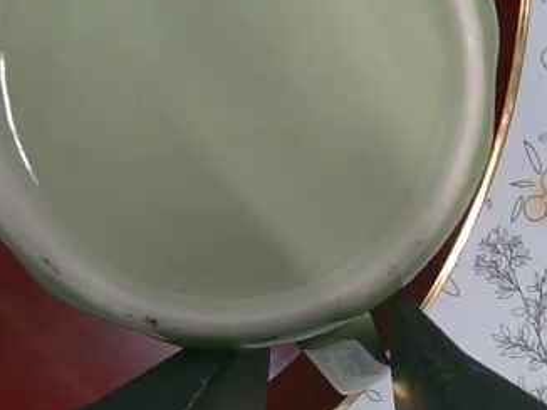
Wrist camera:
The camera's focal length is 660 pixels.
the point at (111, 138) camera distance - 9.6 centimeters.
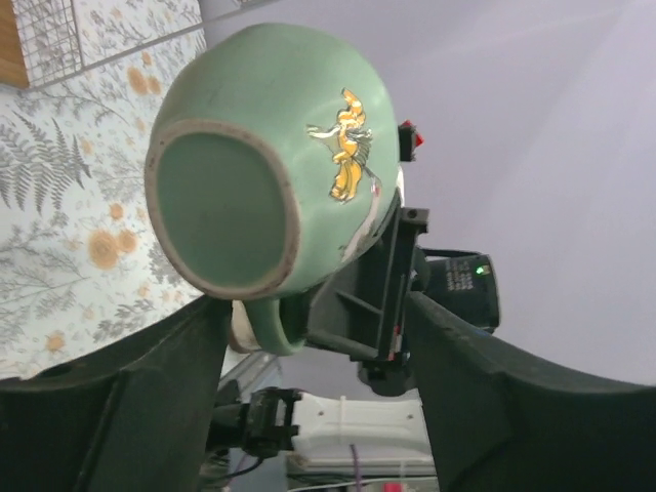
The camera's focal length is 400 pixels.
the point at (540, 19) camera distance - 67.7 centimeters.
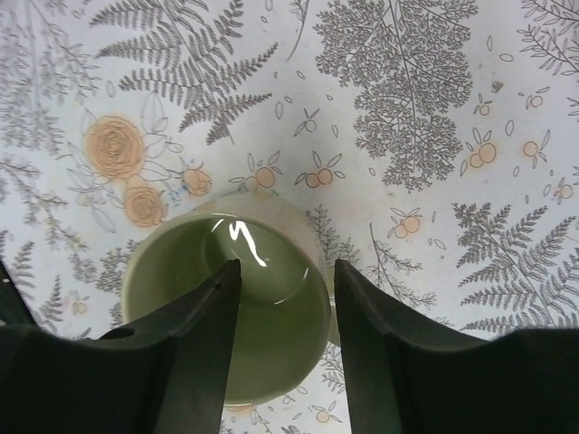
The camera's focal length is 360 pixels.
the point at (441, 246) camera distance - 22.0 centimeters.
